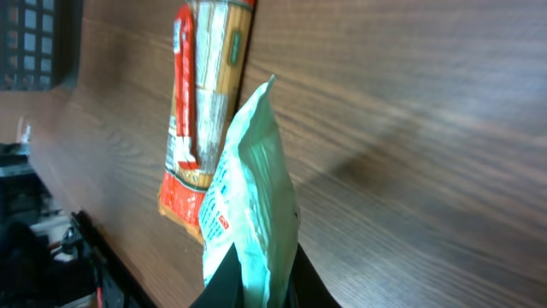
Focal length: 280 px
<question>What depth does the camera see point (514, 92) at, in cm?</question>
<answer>15.3 centimetres.</answer>
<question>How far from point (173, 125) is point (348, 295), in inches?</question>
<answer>9.3 inches.</answer>
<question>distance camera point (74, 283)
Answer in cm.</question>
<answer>43.0 centimetres.</answer>
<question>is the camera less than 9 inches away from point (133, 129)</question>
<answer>No.</answer>
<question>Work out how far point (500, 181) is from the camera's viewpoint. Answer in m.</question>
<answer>0.158 metres.</answer>
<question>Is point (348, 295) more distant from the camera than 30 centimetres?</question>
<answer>No.</answer>
